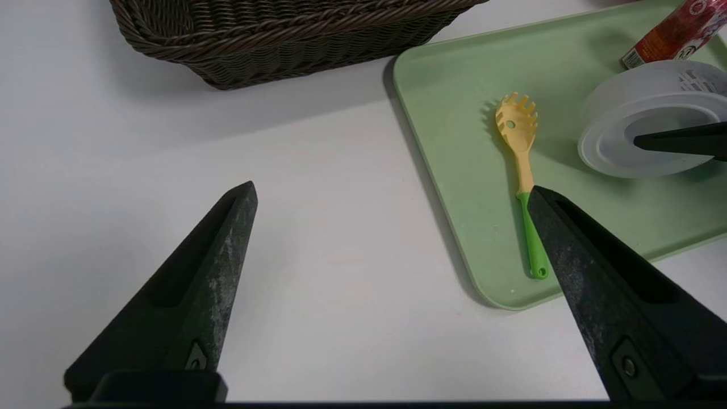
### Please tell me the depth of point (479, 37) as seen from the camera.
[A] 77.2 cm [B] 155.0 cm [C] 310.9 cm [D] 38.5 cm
[D]

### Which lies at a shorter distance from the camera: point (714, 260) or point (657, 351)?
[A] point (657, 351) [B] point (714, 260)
[A]

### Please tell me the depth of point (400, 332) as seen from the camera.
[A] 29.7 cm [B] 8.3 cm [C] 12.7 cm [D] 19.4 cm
[A]

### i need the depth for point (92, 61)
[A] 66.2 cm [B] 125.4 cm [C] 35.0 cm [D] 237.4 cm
[C]

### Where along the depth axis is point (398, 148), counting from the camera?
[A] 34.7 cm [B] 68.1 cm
[A]

